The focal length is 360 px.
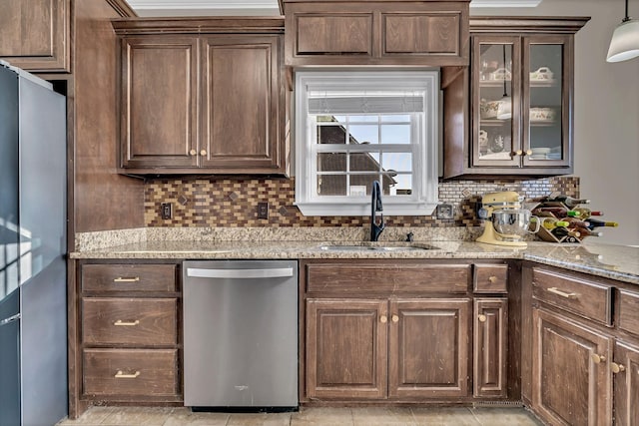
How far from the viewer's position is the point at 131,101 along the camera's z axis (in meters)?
2.18

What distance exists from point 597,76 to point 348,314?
2.41 meters

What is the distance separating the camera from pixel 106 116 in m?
2.08

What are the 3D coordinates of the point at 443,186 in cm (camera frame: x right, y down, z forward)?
(86, -19, 252)

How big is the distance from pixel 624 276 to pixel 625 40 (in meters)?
1.22

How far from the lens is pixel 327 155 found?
259 cm

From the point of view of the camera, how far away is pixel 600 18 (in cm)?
254

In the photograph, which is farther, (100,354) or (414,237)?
(414,237)

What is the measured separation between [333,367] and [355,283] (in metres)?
0.45

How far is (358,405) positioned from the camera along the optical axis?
1.93 m

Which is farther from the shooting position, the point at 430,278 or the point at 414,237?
the point at 414,237

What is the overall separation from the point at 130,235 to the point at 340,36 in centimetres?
177

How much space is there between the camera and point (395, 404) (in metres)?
1.92

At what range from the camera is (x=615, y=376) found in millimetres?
1282

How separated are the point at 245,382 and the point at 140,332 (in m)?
0.59

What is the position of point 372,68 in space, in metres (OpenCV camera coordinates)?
(0.36, -0.98, 2.45)

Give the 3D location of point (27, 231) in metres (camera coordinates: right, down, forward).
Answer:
(-1.29, 0.08, 1.61)

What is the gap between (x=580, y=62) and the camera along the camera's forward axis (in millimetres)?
2533

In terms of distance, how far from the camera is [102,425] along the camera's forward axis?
1788 millimetres

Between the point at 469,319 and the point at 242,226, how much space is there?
152cm

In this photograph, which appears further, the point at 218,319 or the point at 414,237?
the point at 414,237
